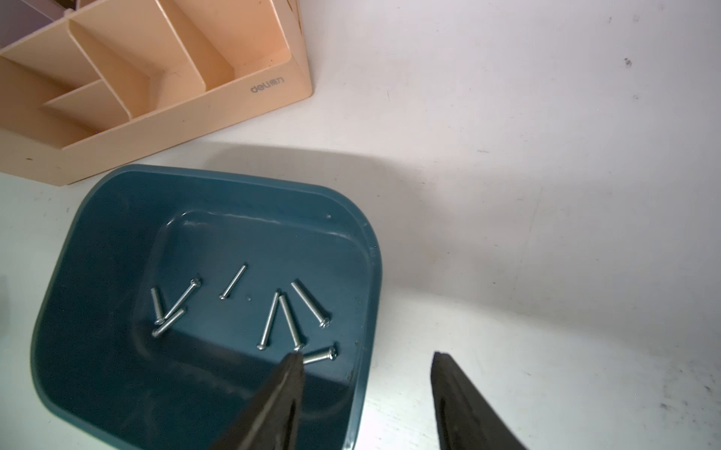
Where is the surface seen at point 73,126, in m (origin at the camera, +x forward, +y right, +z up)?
(0.252, -0.288, 0.090)

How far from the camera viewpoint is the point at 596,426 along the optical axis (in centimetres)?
15.8

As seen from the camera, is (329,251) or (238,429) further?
(329,251)

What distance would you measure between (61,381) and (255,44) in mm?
300

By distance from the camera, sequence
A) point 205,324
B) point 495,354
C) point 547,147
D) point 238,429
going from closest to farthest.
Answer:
point 238,429, point 495,354, point 547,147, point 205,324

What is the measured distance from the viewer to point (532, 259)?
0.601 feet

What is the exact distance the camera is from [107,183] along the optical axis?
0.649ft

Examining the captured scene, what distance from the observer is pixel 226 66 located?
25.6 centimetres

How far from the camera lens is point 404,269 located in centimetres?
19.9

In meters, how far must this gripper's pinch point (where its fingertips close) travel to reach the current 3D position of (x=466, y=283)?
0.122

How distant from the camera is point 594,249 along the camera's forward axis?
0.177m

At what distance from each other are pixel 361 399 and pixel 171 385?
17.7 cm

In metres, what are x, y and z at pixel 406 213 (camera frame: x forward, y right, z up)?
(0.208, 0.037, 0.008)

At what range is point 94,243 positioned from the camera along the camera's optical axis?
0.199 m

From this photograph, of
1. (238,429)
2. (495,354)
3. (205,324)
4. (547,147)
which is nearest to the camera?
(238,429)

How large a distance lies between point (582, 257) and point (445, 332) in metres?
0.107

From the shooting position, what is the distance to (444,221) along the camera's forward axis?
20.0cm

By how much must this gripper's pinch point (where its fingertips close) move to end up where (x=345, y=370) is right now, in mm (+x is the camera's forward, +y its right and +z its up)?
(99, -13, -55)

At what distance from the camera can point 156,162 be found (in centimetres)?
27.8

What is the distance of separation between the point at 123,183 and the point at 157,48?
12.7cm

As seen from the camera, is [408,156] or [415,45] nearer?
[408,156]

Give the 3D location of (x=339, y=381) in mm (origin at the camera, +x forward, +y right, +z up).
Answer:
(193, -17, -113)

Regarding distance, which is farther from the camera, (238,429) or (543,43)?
(543,43)

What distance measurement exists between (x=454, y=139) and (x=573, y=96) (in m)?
0.095

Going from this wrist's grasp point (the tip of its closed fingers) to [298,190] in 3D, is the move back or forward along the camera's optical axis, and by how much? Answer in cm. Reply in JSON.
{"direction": "forward", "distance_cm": 6.3}

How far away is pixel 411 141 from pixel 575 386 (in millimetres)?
199

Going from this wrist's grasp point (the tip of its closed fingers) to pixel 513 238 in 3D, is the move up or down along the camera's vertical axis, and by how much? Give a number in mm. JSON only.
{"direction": "up", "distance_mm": 40}
